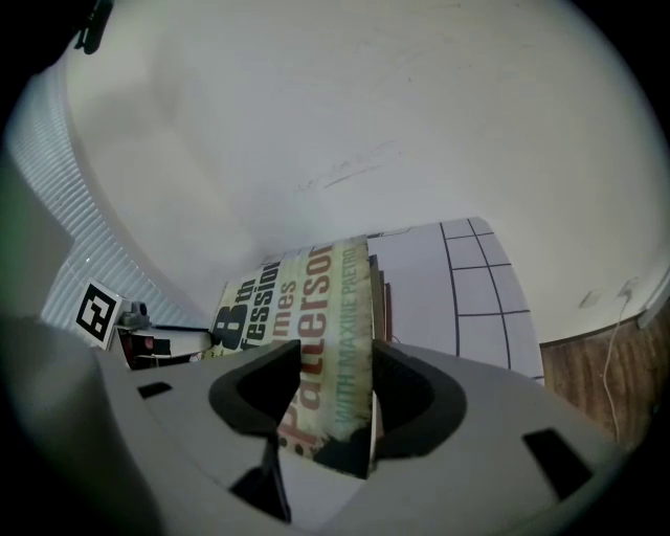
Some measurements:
**Question:** In this picture, how far from the camera is the spot at pixel (288, 141)? In mm, please.
**Answer:** 242 millimeters.

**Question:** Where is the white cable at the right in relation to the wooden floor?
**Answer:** The white cable hangs down the wall and trails onto the wooden floor.

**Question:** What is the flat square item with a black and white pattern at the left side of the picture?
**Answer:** A printed square marker

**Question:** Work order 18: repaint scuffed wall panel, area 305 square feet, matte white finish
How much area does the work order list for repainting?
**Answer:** 305 square feet

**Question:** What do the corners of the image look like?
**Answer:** Dark, with heavy vignetting

